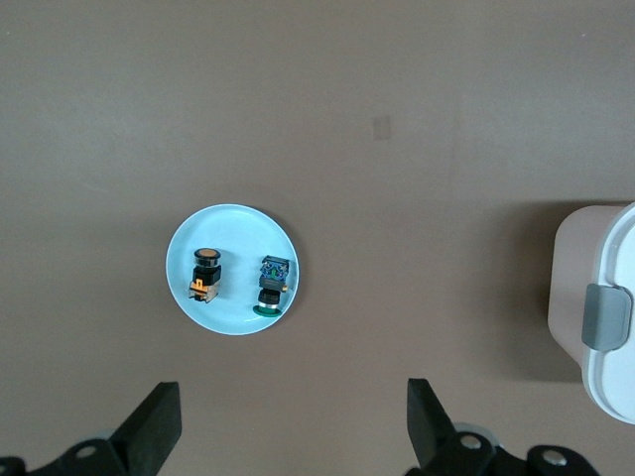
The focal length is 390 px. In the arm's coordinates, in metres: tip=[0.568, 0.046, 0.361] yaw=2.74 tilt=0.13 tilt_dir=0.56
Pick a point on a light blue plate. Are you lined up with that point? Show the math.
Light blue plate: at (236, 230)
Spot straight below the gripper: (332, 236)
Offset right in the image ≈ -0.132 m
Offset up in the image ≈ 0.009 m
Image right, in the arm's axes = (cos(yaw), sin(yaw)) = (cos(2.74), sin(2.74)) = (-0.920, 0.391)
Image up, in the arm's axes = (-sin(yaw), cos(yaw)) = (-0.391, -0.920)
Move = offset right × image right + offset up × image up = -0.132 × (-0.920, 0.391) + 0.009 × (-0.391, -0.920) = (0.118, -0.060) m
New position = tip + move = (0.568, 0.046) + (0.118, -0.060) = (0.686, -0.014) m
Distance to move = √(0.118² + (-0.060)²) = 0.132 m
Lined up (within 0.02 m)? 0.132 ≥ 0.02, so no
